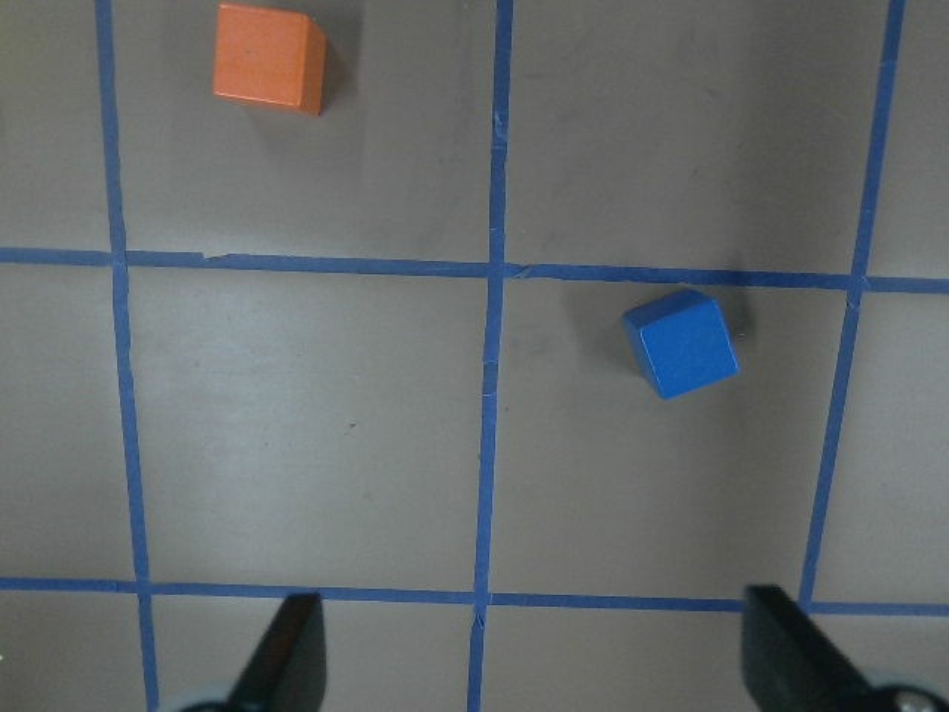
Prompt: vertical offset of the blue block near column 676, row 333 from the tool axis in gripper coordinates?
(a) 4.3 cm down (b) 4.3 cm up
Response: b

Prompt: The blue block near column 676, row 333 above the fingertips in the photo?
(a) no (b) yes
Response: b

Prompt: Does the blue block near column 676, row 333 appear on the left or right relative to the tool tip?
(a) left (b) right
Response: b

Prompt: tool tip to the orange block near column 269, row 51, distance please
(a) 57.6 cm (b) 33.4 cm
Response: b

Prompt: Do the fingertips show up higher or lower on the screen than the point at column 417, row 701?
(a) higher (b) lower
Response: a

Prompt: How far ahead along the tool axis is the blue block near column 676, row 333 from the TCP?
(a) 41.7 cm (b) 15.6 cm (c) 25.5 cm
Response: c

